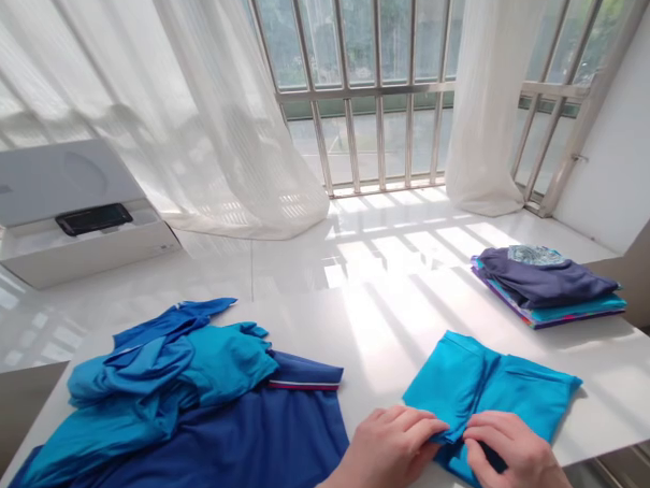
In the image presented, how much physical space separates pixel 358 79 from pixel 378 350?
0.971 m

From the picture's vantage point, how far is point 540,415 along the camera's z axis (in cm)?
35.5

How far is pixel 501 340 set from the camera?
485 mm

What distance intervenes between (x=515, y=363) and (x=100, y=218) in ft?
3.847

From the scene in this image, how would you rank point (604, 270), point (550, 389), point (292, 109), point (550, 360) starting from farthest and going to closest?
point (292, 109) > point (604, 270) > point (550, 360) > point (550, 389)

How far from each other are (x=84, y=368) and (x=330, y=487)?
42.9cm

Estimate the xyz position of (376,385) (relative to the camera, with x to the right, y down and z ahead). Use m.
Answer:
(0.074, 0.267, 0.451)

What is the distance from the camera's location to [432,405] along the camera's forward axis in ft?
1.253

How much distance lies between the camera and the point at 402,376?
0.455 metres

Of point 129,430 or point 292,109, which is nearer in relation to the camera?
point 129,430

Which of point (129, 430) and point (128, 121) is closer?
point (129, 430)

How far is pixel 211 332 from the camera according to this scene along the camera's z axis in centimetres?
54.9

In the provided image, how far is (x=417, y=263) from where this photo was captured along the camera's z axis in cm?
84.3

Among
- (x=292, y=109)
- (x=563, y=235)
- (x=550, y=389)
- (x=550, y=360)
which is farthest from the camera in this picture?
(x=292, y=109)

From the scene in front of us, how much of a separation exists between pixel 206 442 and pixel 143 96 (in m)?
0.992

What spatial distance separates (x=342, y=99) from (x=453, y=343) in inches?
37.75

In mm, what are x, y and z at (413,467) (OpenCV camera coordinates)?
(92, 310, 315)

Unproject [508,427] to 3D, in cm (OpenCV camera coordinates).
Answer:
(20.1, 26.7, 31.8)

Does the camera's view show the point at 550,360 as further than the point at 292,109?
No

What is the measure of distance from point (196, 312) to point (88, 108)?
768 mm

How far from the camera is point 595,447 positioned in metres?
0.325

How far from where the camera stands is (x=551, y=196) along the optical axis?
3.056 ft

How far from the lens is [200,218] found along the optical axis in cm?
120.6
